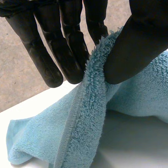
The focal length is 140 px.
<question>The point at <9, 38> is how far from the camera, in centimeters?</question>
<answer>64.7 cm.</answer>
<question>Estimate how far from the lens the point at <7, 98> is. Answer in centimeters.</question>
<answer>68.3 cm.</answer>
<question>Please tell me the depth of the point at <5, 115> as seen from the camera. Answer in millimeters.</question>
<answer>624 mm.</answer>
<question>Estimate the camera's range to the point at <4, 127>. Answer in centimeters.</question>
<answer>51.6 cm.</answer>
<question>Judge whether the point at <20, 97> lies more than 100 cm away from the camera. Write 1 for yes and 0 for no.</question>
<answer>0</answer>
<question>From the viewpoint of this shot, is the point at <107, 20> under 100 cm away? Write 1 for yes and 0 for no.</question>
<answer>1</answer>
